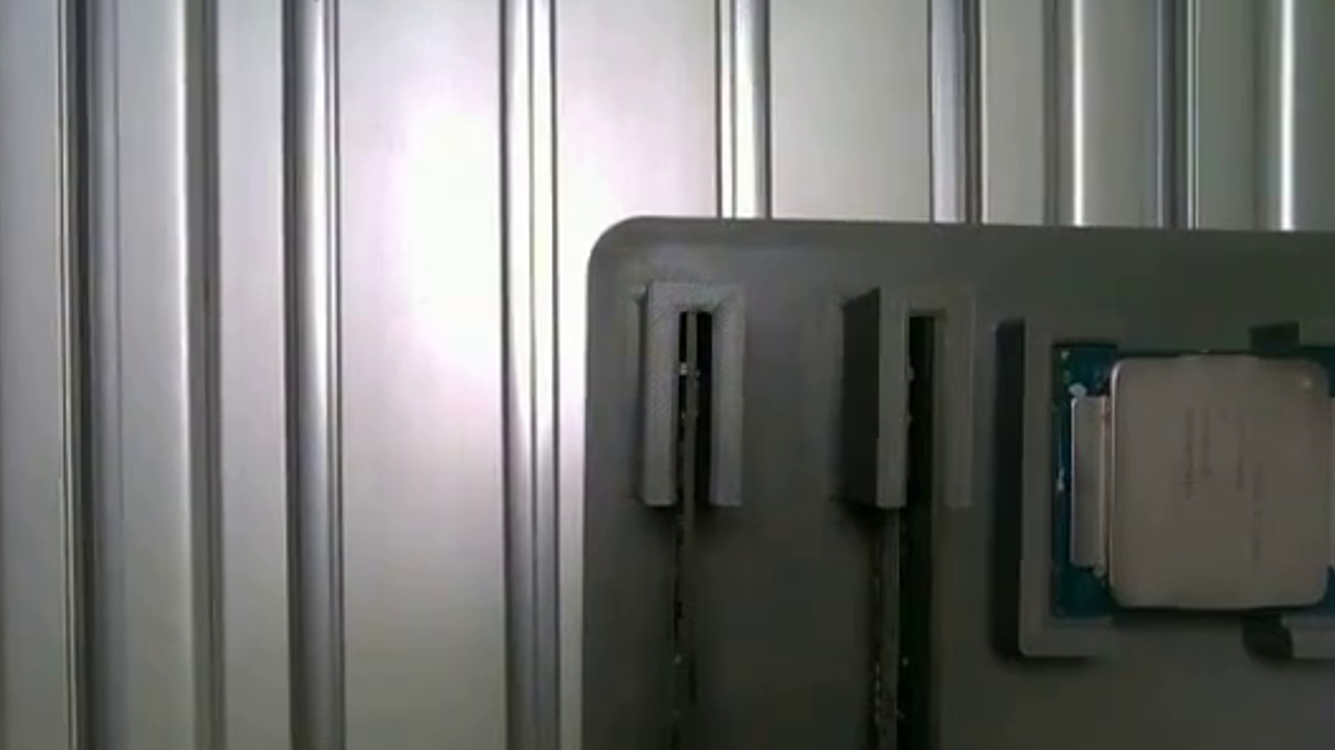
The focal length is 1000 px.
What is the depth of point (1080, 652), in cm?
16.8
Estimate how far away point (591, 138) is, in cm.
18.4
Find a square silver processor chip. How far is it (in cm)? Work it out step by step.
Location: (1222, 462)
Edge pixels: (1222, 355), (1222, 609)
Size in the image = 609 - 355 = 254 px
Actual size: about 4.2 cm
Distance from the camera = focal length * actual size / size in the image = 1000 * 4.2 / 254 = 16.5 cm
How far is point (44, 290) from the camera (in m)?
0.182
